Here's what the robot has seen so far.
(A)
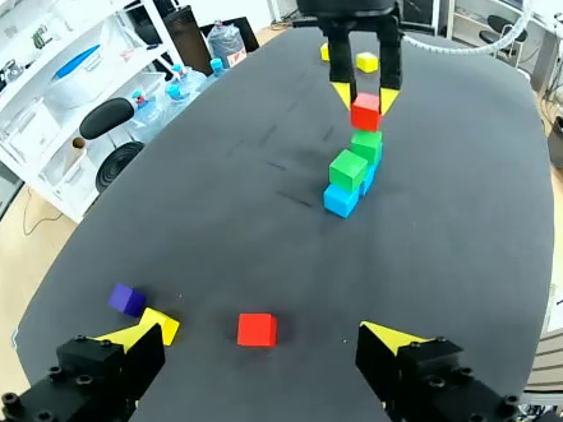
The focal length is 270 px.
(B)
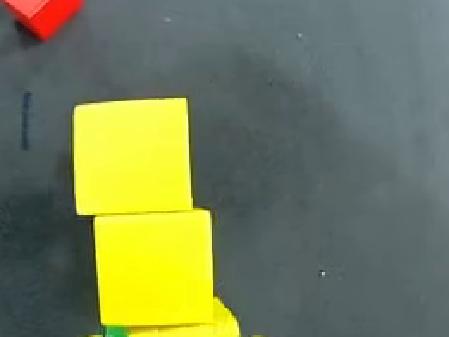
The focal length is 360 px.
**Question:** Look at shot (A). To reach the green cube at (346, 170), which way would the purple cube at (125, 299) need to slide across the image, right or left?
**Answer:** Right.

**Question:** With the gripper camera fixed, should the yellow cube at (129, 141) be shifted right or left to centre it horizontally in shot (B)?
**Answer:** Right.

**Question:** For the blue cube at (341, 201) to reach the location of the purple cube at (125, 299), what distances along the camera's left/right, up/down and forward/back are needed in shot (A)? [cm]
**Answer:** Left 24.3 centimeters, down 11.0 centimeters, forward 0.1 centimeters.

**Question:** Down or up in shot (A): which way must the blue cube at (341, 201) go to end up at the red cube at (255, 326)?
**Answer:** Down.

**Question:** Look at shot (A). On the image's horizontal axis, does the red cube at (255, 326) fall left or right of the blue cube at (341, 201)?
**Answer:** Left.

